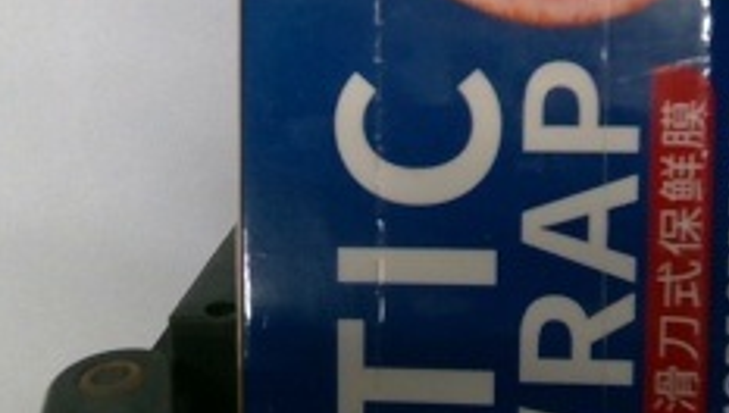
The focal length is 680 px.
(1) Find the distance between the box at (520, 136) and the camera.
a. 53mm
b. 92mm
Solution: a.
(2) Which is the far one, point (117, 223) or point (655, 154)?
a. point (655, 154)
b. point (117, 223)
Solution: b.
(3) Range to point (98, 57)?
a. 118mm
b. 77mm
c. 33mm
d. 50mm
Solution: a.
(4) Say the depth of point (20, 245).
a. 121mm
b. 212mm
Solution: a.
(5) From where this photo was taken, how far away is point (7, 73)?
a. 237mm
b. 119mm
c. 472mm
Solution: b.
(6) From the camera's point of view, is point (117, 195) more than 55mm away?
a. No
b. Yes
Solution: b.
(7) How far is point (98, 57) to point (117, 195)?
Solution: 23mm
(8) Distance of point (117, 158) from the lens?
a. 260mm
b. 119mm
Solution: b.
